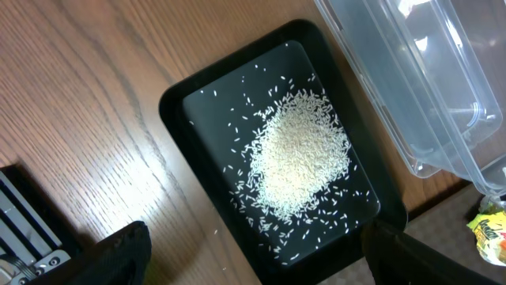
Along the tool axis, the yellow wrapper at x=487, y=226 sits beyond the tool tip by 6.9 in.
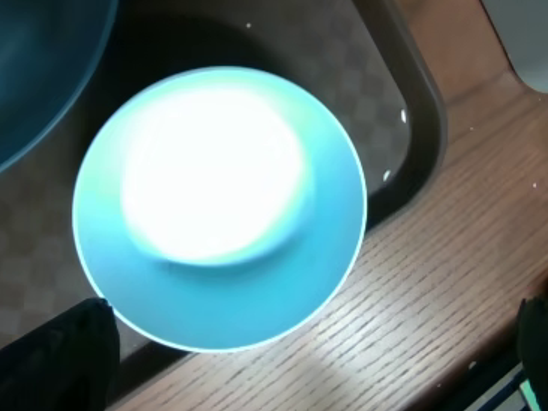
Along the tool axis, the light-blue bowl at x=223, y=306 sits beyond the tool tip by 4.0 in.
